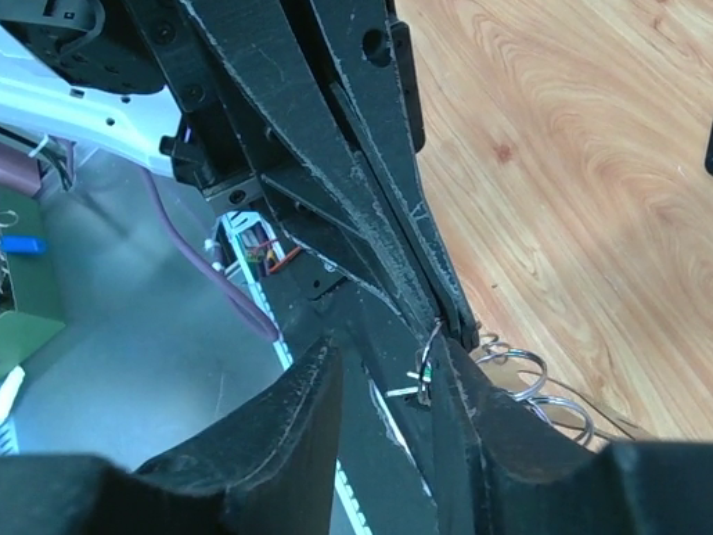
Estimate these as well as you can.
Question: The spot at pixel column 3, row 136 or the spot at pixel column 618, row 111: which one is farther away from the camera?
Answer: The spot at pixel column 3, row 136

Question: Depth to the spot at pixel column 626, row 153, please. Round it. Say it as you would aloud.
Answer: Forty-one centimetres

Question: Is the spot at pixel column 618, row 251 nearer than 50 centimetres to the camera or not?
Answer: Yes

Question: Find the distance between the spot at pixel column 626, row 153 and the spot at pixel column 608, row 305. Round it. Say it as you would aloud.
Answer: Eleven centimetres

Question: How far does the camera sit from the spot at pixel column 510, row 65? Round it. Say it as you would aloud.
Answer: Forty-seven centimetres

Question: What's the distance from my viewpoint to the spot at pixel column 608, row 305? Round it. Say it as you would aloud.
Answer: Thirty-nine centimetres

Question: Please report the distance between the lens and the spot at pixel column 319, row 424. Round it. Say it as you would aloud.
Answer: Ten centimetres

